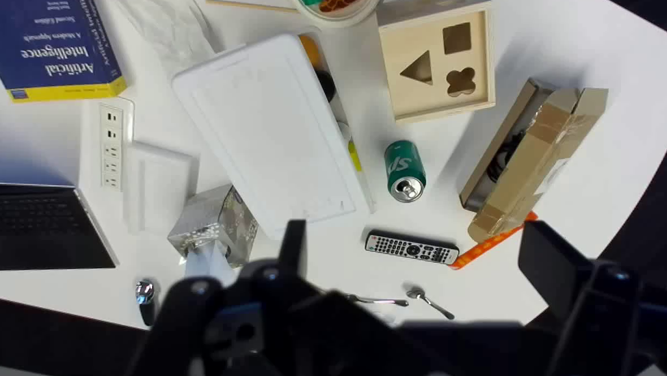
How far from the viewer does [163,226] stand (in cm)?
88.0

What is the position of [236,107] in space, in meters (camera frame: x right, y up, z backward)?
(-0.142, 0.119, -0.586)

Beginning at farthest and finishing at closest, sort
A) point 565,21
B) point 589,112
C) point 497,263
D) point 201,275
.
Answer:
point 497,263
point 201,275
point 565,21
point 589,112

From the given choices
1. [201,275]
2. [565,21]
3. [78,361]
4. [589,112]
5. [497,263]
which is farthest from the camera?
[78,361]

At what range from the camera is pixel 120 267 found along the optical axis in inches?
38.50

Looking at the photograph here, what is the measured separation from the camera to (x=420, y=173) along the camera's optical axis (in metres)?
0.660

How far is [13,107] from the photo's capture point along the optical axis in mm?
751

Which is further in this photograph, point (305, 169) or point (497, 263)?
point (497, 263)

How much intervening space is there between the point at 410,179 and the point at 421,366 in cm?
59.2

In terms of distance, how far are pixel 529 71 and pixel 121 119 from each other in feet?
2.396

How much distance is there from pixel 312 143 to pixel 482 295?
62.7 centimetres

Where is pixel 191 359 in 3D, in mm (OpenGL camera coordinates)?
(-30, -36, -84)

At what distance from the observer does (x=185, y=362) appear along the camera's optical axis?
0.271 feet

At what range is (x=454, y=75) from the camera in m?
0.540

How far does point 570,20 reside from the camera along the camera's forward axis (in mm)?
611

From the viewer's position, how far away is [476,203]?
2.523 ft

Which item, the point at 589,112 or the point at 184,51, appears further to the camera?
the point at 184,51

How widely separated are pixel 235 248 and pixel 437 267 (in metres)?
0.463

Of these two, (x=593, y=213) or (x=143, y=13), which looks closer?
(x=143, y=13)

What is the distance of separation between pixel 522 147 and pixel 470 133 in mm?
146

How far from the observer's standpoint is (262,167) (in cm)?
64.2

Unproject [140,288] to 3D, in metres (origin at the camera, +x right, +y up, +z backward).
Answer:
(-0.480, -0.250, -0.995)

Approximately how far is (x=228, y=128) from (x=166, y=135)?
0.733ft
